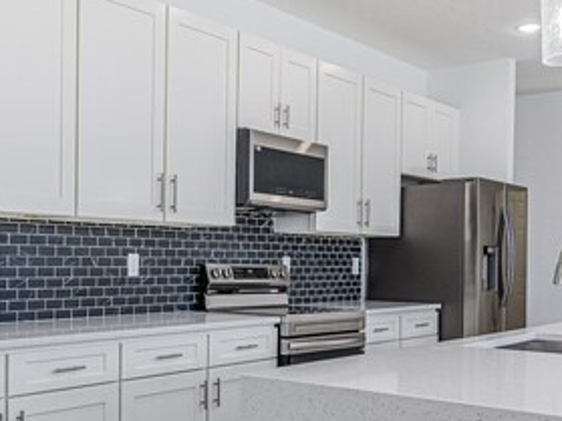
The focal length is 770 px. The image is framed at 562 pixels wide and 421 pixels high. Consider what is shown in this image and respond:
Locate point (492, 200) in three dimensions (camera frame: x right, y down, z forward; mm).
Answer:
(1410, -60, 5222)

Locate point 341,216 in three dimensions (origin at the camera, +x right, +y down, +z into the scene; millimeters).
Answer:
(362, 42, 4684)

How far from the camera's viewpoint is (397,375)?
190cm

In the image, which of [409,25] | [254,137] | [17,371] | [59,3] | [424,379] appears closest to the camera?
[424,379]

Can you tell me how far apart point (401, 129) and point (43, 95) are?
2.81 metres

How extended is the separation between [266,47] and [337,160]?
0.87 meters

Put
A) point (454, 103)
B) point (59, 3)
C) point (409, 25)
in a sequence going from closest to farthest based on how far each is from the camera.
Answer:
point (59, 3), point (409, 25), point (454, 103)

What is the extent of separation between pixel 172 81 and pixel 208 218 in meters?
0.66

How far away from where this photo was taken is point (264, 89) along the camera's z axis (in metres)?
4.09

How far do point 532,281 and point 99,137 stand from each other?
467 centimetres

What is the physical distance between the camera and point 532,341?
9.16 feet

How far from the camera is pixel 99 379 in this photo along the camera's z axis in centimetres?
287

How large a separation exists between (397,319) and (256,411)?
2.91 m

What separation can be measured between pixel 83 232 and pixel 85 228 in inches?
0.8

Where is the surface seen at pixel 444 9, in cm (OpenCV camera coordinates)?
(94, -115, 457)

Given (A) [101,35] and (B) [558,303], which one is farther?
(B) [558,303]

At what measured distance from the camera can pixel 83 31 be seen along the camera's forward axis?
10.4 ft

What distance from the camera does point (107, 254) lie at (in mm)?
3592

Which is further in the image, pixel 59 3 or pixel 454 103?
pixel 454 103

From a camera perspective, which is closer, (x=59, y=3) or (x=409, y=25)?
(x=59, y=3)

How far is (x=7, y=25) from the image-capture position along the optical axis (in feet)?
9.49

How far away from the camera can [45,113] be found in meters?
3.01

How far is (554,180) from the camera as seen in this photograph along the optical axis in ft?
22.2
